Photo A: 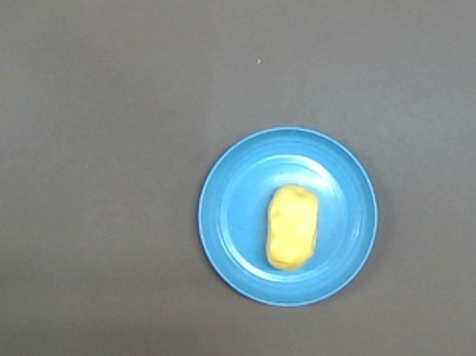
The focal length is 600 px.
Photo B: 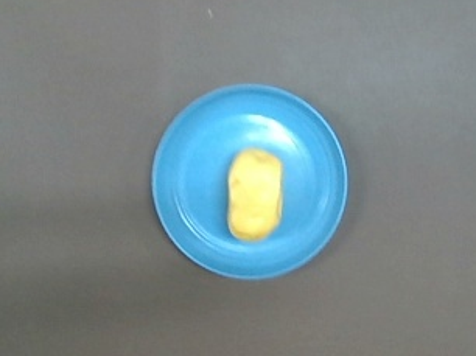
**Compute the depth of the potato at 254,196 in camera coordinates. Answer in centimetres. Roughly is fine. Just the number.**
58

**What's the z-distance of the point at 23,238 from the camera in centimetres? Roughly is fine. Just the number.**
65

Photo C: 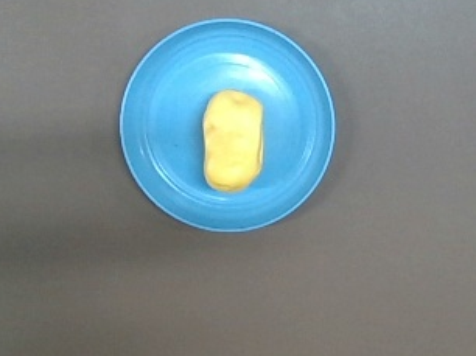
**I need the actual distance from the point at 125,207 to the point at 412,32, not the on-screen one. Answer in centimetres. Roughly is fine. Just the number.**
32

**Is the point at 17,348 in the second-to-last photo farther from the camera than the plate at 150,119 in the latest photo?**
Yes.

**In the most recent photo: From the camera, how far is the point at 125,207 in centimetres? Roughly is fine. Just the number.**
60

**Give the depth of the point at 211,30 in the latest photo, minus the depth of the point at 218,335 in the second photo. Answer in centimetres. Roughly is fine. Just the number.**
-11

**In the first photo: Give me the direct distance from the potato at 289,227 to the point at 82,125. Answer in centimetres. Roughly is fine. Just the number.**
27

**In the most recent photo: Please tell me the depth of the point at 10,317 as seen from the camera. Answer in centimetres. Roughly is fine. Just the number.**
63

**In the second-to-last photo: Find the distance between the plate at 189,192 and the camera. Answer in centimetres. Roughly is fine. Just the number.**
63

